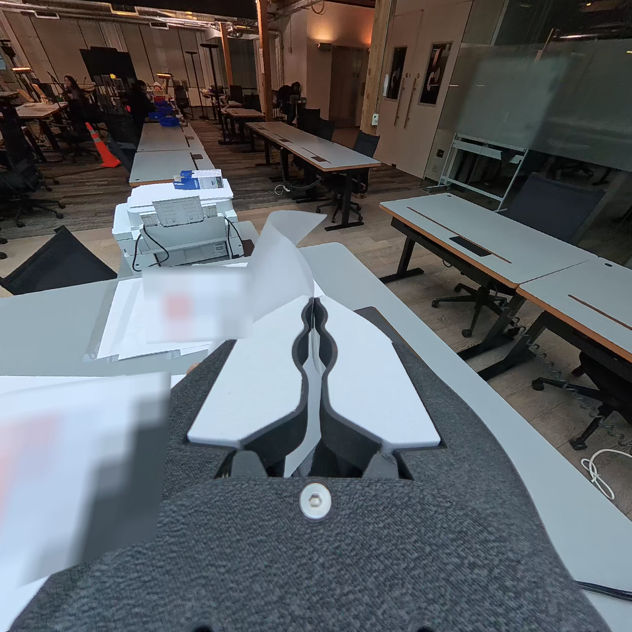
- larger camera distance point (24, 253) or point (496, 62): point (496, 62)
- point (503, 276)–point (385, 195) distance: 3.74 m
- depth reading for point (503, 276): 1.41 m
- point (486, 153) distance from lens: 3.90 m
- straight-line distance point (502, 280) to point (486, 153): 3.65 m
- point (192, 171) observed depth: 1.34 m
